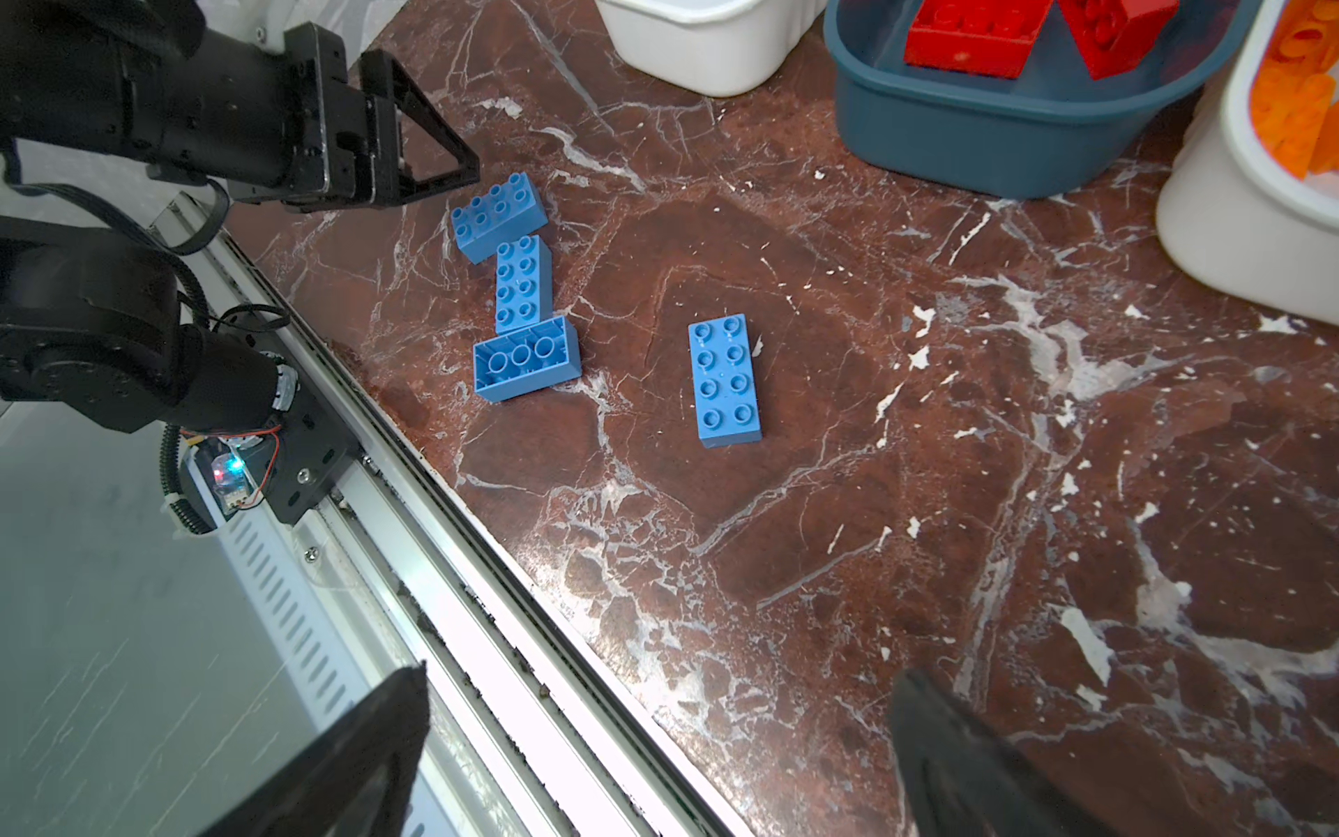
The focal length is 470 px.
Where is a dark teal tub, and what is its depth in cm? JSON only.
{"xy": [1025, 137], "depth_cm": 21.3}
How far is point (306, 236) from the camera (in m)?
0.420
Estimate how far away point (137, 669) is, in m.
0.330
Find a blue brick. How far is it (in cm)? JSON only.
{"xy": [718, 338], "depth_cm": 26.0}
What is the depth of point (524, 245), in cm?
31.5
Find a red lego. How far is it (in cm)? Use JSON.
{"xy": [969, 36], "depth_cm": 26.2}
